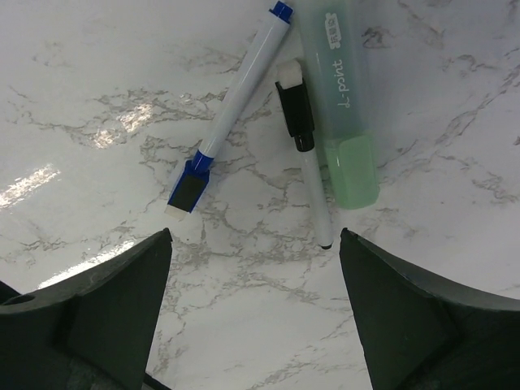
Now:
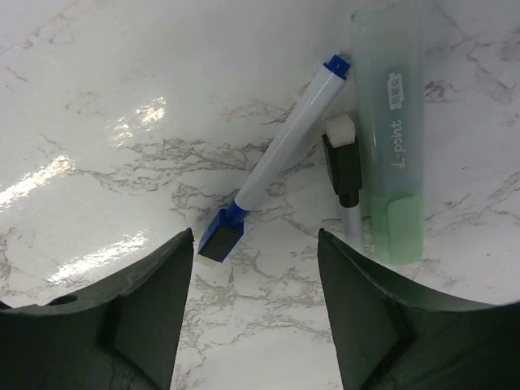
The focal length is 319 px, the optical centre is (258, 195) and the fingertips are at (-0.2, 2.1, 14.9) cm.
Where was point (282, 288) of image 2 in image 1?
[253, 243]
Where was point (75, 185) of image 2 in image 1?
[47, 140]
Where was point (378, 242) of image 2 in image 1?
[337, 190]
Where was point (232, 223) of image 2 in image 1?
[197, 171]
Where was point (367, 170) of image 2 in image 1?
[318, 113]
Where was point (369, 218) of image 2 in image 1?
[326, 166]
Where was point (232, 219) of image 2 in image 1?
[197, 167]
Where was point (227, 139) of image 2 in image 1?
[188, 89]
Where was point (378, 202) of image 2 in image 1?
[330, 145]
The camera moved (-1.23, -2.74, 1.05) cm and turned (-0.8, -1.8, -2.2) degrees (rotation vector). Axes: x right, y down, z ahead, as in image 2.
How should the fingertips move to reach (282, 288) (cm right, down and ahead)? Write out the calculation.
In image 1: (253, 243)
Lens distortion: small
With the camera's turn undone = (253, 243) rotated by (0.8, 1.8, 2.2) degrees = (261, 238)
Parallax in y = 238 − 288 = -50 px
Pixels from centre = 238 − 195 = 43 px
Depth = (focal length × move down − pixels from centre × move ahead) / parallax = (319 × (-2.74) − 43 × 1.05) / (-50) = (-874.06 − 45.15) / (-50) = -919.21 / (-50) = 18.4 cm
Right of the camera = (x − centre x) × depth / focal length = (282 − 258) × 18.4 / 319 = 1.4 cm
Down from the camera = (y − centre y) × depth / focal length = (288 − 195) × 18.4 / 319 = 5.4 cm
Offset = (right, down, depth) − fingertips = (1.4, 5.4, 18.4) − (-0.2, 2.1, 14.9) = (1.6, 3.3, 3.5) cm
Is that point where the fingertips would close? no
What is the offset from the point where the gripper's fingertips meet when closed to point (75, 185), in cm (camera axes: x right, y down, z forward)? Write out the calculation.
In image 1: (47, 140)
Lens distortion: small
With the camera's turn undone = (47, 140) rotated by (0.8, 1.8, 2.2) degrees = (63, 129)
Parallax in y = 129 − 185 = -56 px
Pixels from centre = 129 − 195 = -66 px
Depth = (focal length × move down − pixels from centre × move ahead) / parallax = (319 × (-2.74) − (-66) × 1.05) / (-56) = (-874.06 − (-69.3)) / (-56) = -804.76 / (-56) = 14.4 cm
Right of the camera = (x − centre x) × depth / focal length = (75 − 258) × 14.4 / 319 = -8.3 cm
Down from the camera = (y − centre y) × depth / focal length = (185 − 195) × 14.4 / 319 = -0.5 cm
Offset = (right, down, depth) − fingertips = (-8.3, -0.5, 14.4) − (-0.2, 2.1, 14.9) = (-8.1, -2.6, -0.5) cm
Is that point where the fingertips would close? no
